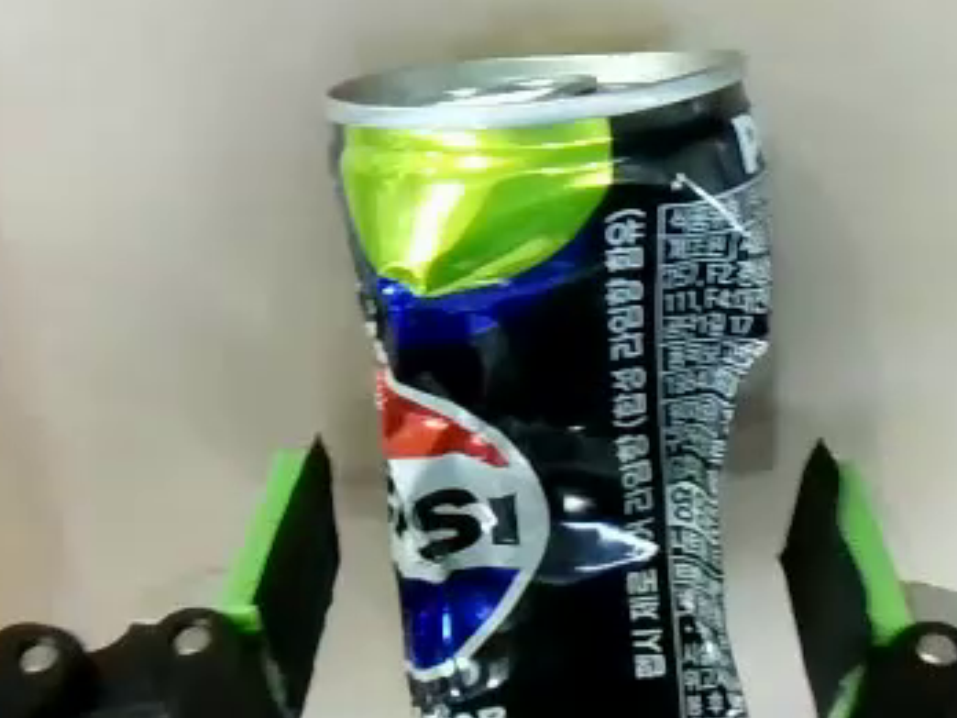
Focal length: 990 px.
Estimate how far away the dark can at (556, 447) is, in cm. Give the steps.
True size: about 4.0 cm
Edges: (387, 459), (729, 435)
Size in the image = sqrt((729 - 387)^2 + (459 - 435)^2) = 343 px
Distance from the camera = focal length * true size / size in the image = 990 * 4.0 / 343 = 11.5 cm
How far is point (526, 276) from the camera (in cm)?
10.3
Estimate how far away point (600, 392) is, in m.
0.11
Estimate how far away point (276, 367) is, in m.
0.15
